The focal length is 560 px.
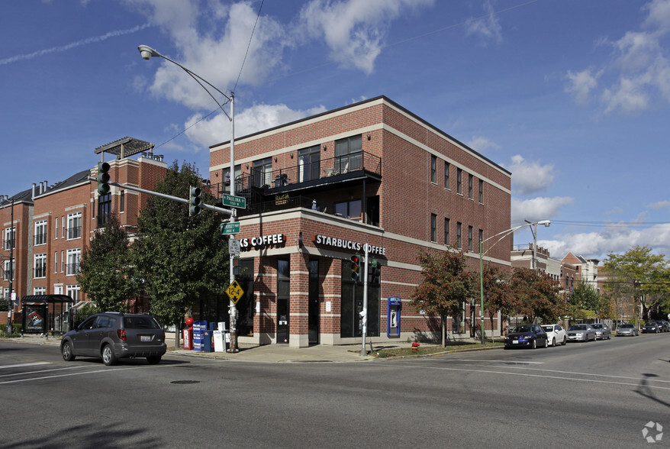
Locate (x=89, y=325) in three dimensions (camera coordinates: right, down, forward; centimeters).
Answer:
(-804, 331, 1820)

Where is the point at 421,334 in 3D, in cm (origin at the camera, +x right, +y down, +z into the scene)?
(545, 689, 3494)

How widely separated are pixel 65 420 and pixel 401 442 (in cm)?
525

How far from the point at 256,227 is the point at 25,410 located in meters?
19.5

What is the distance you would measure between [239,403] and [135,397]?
7.29 feet

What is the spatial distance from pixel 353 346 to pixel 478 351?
680cm

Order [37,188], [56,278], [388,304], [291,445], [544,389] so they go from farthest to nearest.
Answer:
[37,188] → [56,278] → [388,304] → [544,389] → [291,445]

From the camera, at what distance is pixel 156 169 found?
152 ft

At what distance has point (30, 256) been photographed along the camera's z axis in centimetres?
5666

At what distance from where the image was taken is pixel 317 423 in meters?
8.41

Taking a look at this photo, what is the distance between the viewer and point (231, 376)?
14742 millimetres

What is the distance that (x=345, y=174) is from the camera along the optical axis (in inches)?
1231

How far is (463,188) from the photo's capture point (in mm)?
41656

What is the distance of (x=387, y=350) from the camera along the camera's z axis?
2619 cm

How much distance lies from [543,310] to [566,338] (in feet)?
9.06

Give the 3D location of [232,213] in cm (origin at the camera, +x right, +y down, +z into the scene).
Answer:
(-421, -45, 2278)

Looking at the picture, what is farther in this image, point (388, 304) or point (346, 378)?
point (388, 304)

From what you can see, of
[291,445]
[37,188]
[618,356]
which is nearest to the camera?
[291,445]

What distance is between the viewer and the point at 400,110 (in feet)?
111

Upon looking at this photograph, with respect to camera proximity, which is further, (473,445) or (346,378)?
(346,378)

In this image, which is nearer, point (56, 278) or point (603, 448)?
point (603, 448)

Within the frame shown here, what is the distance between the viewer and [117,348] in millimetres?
16859

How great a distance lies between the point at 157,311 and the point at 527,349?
20.3 metres
